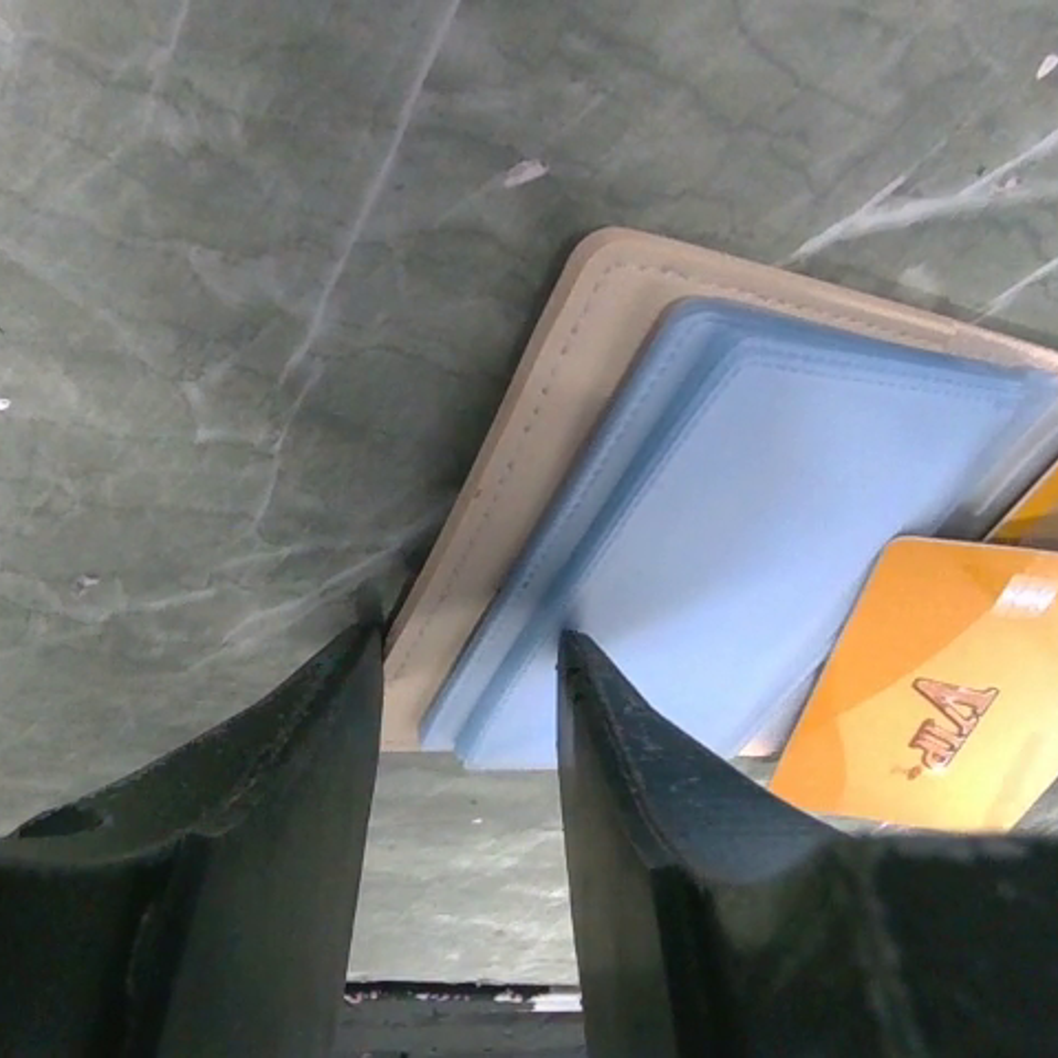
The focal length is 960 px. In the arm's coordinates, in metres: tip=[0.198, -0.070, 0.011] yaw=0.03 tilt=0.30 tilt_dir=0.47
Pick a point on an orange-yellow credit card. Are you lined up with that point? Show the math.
Orange-yellow credit card: pixel (966, 695)
Where the gripper would land: (467, 644)
Error right in the picture: about 0.093 m
Error up in the picture: about -0.029 m
Picture right, in the arm's axes = (cos(yaw), sin(yaw)) = (cos(0.03), sin(0.03)) = (1.000, 0.030)
Picture up, in the arm's axes = (-sin(yaw), cos(yaw)) = (-0.030, 1.000)
Move = error right * picture right + error up * picture up = 0.093 * (1.000, 0.030) + (-0.029) * (-0.030, 1.000) = (0.094, -0.026) m
New position = tip + move = (0.198, -0.070) + (0.094, -0.026) = (0.292, -0.096) m
Length of the move = sqrt(0.094^2 + (-0.026)^2) = 0.098 m
Lined up (within 0.02 m)? 0.098 >= 0.02, so no
